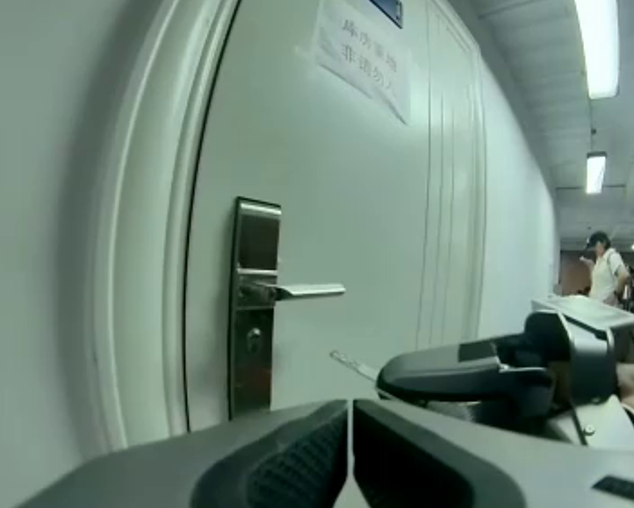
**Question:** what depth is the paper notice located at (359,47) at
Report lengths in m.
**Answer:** 0.520 m

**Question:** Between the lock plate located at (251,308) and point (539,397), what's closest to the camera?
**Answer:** point (539,397)

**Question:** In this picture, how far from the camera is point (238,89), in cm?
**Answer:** 37.1 cm

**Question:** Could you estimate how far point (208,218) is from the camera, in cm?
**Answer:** 35.4 cm

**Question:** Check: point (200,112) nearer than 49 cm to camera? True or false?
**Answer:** true

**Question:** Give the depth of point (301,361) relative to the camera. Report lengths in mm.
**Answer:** 447 mm

